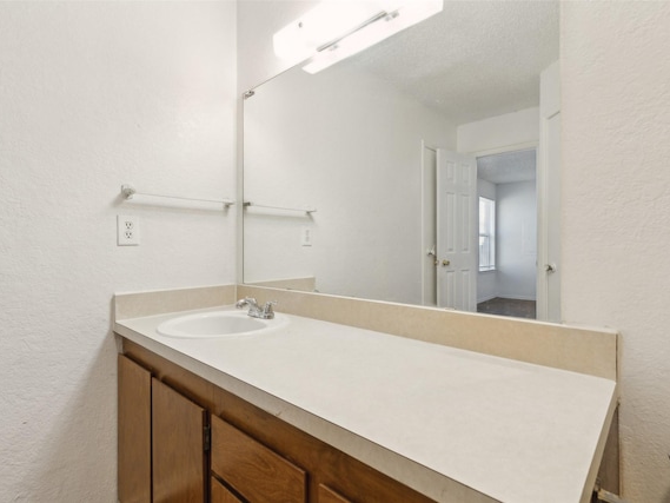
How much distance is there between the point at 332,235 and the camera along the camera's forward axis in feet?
4.67

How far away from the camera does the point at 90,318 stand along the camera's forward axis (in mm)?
1275

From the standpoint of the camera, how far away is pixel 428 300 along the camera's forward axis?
1095 millimetres

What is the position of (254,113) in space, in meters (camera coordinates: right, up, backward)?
(-0.37, 0.64, -1.64)

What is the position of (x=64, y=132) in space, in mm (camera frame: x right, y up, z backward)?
(-935, 410, -1215)

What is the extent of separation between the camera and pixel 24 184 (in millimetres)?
1135

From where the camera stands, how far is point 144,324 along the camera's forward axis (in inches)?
50.0

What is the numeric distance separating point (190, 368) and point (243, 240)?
87 cm

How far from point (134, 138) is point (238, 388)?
1.12 meters

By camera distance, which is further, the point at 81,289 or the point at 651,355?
the point at 81,289

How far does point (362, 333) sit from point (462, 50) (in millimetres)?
918

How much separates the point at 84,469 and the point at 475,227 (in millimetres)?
1579

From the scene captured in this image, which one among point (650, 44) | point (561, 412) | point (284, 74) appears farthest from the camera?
point (284, 74)

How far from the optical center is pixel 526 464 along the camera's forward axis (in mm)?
448

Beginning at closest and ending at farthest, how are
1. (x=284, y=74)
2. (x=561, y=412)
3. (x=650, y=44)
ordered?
(x=561, y=412), (x=650, y=44), (x=284, y=74)

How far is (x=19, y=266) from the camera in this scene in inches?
44.4

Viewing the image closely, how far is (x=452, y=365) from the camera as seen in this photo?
0.83m

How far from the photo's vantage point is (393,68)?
1.22 metres

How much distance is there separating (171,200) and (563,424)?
4.81 ft

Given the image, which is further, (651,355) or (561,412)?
(651,355)

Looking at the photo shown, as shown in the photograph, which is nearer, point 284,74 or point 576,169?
point 576,169

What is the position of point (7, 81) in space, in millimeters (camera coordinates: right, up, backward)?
(-1034, 535, -1110)

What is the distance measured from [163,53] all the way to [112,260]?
34.6 inches
